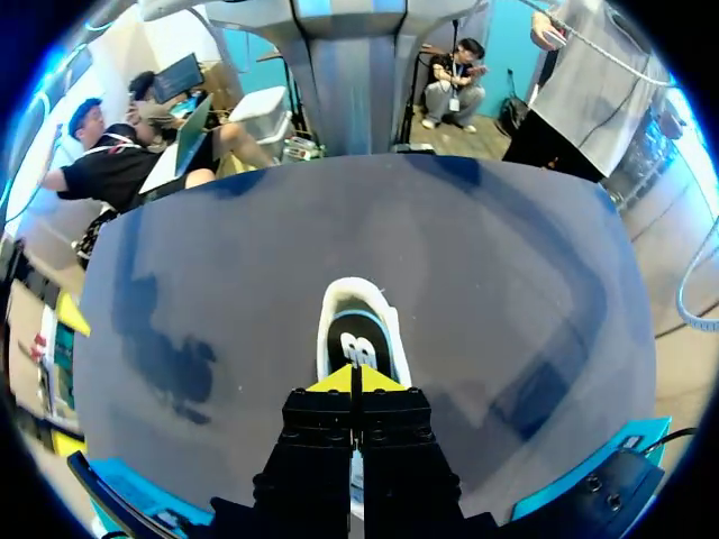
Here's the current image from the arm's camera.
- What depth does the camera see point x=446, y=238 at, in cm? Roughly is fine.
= 34
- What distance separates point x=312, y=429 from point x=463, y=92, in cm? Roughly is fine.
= 212
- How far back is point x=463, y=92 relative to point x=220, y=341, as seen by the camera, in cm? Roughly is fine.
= 103
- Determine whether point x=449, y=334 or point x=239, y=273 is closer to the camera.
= point x=449, y=334
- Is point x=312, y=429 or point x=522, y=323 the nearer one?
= point x=312, y=429
